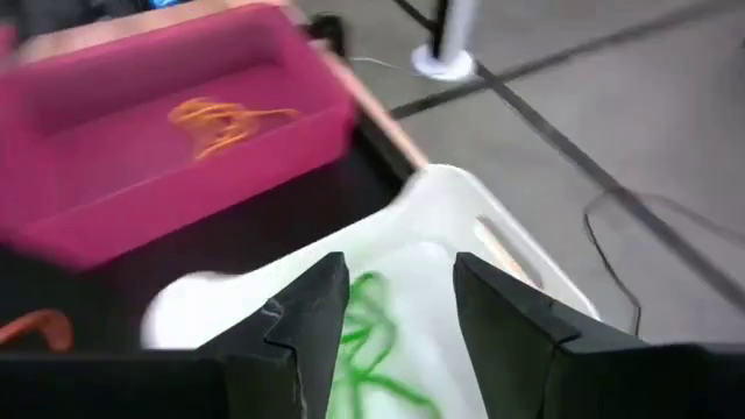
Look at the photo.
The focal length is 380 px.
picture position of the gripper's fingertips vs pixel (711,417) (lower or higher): higher
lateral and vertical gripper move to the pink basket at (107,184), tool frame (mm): left by 240; down by 41
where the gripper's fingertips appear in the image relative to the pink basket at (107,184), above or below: below
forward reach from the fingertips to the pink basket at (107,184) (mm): 215
